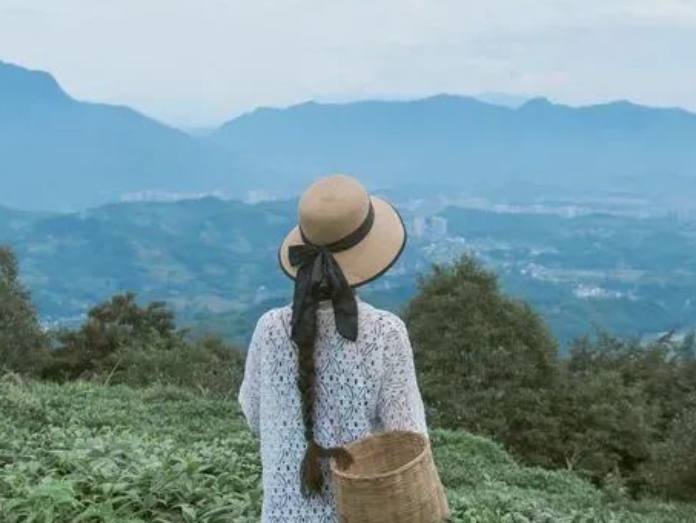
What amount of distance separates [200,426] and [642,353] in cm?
2696

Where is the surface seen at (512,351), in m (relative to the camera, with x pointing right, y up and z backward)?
(4.53, -2.47, -24.33)

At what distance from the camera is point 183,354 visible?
2712 cm

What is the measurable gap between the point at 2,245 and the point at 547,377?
18999 mm

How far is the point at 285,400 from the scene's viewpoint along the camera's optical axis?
3.87 meters

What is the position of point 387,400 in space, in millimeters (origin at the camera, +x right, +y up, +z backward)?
(181, -574, -3787)

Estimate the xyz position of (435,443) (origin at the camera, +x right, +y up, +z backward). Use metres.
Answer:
(1.46, -2.93, -14.62)

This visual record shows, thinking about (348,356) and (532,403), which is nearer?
(348,356)

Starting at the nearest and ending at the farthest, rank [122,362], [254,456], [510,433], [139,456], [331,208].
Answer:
[331,208] → [139,456] → [254,456] → [510,433] → [122,362]

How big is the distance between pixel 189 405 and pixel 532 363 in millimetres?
13239

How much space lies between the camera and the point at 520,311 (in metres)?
25.6

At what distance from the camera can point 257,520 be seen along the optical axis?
4946mm

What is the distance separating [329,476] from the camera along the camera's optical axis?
380 cm

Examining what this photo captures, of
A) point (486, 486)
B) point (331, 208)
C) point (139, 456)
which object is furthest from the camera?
point (486, 486)

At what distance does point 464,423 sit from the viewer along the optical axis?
22.4 metres

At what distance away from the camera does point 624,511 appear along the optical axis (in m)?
12.0

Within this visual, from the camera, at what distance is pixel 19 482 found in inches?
173

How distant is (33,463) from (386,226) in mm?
2302

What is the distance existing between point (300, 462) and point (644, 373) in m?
31.7

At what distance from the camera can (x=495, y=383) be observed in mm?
23790

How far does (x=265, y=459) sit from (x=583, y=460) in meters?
20.5

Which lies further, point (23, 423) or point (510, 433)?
point (510, 433)

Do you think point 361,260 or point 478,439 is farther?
point 478,439
